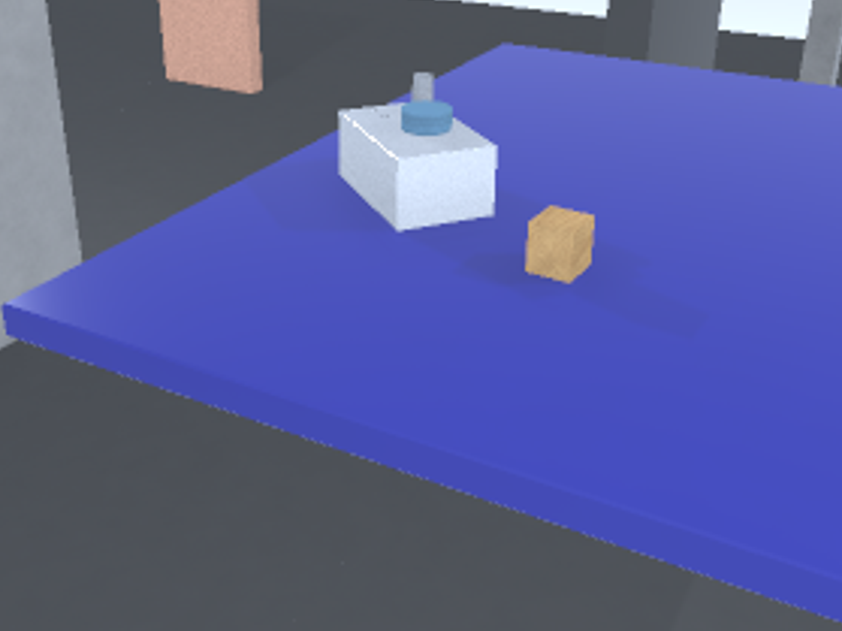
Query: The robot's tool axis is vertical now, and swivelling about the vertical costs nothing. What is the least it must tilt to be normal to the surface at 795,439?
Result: 0 degrees
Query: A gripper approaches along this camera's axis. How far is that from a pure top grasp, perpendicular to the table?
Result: 61 degrees
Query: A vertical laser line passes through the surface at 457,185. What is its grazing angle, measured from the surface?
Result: 0 degrees
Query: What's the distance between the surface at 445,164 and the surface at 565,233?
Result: 15 centimetres
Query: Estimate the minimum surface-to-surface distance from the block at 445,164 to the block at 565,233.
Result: 9 centimetres
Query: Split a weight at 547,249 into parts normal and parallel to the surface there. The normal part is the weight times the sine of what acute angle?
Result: 0 degrees
